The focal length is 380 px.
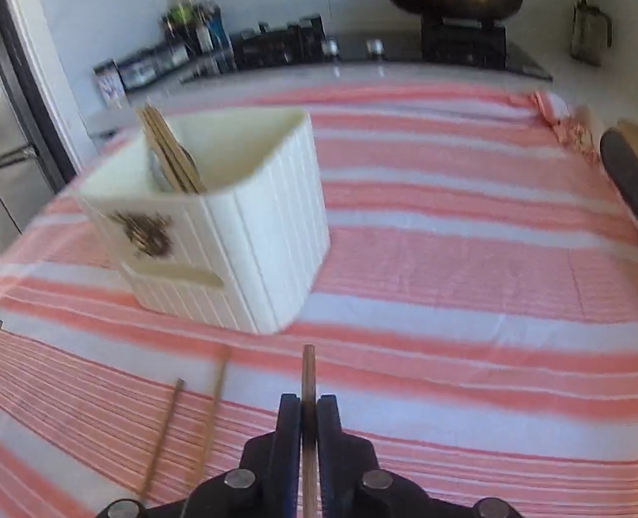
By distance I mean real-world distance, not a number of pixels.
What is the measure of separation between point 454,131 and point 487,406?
1.319 feet

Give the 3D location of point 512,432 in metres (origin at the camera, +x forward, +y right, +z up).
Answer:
(0.189, 0.120, -0.102)

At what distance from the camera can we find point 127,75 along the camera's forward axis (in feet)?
2.533

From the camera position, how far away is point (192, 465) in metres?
0.200

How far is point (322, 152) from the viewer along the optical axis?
0.471m

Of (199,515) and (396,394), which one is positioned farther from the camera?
(396,394)

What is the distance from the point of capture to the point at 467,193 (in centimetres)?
36.9

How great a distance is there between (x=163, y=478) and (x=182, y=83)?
79.5cm

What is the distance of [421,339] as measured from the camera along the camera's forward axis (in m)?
0.250

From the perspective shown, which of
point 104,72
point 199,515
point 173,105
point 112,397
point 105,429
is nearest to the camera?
point 199,515

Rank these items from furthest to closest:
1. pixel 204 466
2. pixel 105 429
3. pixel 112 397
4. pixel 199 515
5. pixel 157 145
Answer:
pixel 157 145 → pixel 112 397 → pixel 105 429 → pixel 204 466 → pixel 199 515

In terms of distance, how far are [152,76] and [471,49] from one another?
76.2cm

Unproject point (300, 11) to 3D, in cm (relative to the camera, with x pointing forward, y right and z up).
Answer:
(99.5, -4.8, 78.2)

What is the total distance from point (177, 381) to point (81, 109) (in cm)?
82.3

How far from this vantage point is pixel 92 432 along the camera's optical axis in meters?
0.222

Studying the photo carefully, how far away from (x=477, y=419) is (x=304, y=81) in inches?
22.08

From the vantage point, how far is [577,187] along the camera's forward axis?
1.195 feet

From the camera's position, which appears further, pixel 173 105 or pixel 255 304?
pixel 173 105

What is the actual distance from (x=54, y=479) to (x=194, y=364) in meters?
0.149

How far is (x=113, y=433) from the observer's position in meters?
0.221

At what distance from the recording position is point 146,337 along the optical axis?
28.3 cm

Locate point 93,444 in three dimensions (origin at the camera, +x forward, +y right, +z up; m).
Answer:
(0.214, -0.166, -0.131)

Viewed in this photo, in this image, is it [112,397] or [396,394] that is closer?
[396,394]
